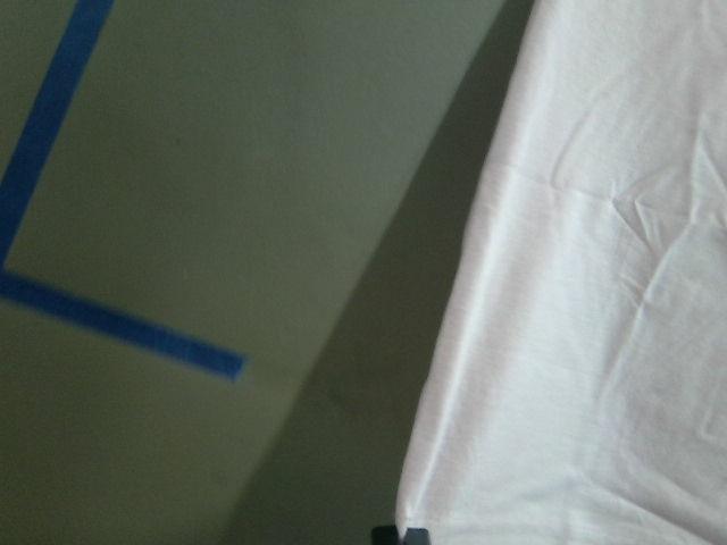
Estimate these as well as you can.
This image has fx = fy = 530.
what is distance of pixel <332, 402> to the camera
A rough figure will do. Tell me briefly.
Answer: Roughly 22cm from the viewpoint.
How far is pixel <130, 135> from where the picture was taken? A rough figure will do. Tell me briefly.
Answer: It's about 21cm away.
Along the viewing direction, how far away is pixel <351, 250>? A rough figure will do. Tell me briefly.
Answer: About 22cm.
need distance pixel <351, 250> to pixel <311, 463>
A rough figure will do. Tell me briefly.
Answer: Roughly 9cm.
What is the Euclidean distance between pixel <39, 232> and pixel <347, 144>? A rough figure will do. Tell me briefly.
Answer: Close to 13cm.
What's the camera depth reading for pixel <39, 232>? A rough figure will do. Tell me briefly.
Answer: Its depth is about 20cm.
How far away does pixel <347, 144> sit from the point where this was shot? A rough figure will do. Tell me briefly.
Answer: Depth: 22cm.
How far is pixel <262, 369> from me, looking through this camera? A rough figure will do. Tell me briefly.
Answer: About 22cm.
